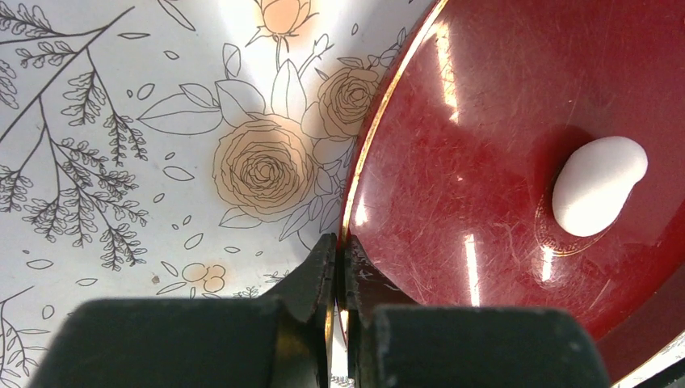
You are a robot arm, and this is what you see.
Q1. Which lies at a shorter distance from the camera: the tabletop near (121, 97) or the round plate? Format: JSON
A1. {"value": "tabletop"}

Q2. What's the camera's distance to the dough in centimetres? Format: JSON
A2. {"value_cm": 15.7}

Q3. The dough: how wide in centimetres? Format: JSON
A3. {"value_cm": 3.3}

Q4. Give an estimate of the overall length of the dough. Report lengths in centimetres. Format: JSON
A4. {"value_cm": 5.1}

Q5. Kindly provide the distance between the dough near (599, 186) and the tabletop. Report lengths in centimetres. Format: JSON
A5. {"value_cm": 19.5}

